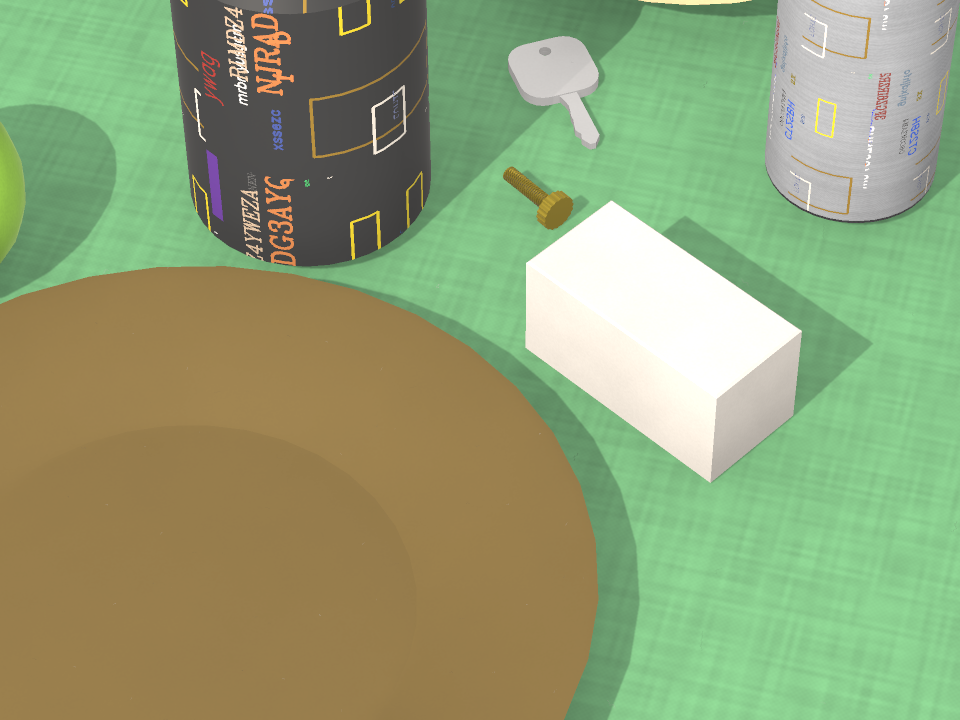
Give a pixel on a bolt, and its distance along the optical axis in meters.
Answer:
(547, 204), 0.949 meters

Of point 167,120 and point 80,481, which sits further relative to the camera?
point 167,120

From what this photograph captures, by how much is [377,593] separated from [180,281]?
12.2 cm

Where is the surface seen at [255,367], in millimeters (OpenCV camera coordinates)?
(-65, 2, 906)

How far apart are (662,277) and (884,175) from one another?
3.55 inches

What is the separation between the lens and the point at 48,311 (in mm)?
912

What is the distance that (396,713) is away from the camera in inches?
32.65

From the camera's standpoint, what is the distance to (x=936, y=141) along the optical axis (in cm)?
94.7

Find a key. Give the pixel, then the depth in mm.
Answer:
(558, 79), 997 mm

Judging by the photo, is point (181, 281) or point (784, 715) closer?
point (784, 715)

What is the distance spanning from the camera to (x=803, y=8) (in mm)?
901

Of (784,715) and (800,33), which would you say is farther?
(800,33)

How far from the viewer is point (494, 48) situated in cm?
101.2

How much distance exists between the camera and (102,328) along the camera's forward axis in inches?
35.87

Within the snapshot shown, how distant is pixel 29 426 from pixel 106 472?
0.089ft

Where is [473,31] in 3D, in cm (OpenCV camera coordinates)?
(-0.2, -10.7, 101.7)

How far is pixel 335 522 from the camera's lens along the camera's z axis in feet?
2.872

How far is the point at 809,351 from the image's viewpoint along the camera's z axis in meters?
0.923

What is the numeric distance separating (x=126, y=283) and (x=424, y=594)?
139 millimetres
